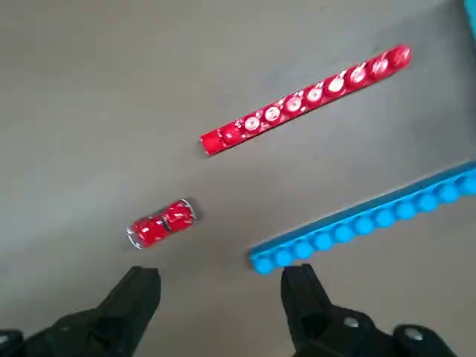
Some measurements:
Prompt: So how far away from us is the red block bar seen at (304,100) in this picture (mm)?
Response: 400mm

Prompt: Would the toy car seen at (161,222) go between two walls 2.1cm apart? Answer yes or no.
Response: no

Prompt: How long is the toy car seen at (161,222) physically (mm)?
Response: 116mm

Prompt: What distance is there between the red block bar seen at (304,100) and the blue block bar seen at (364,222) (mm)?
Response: 194mm

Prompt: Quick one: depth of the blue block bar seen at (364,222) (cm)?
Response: 41.6cm

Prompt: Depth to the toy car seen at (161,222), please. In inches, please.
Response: 17.5in

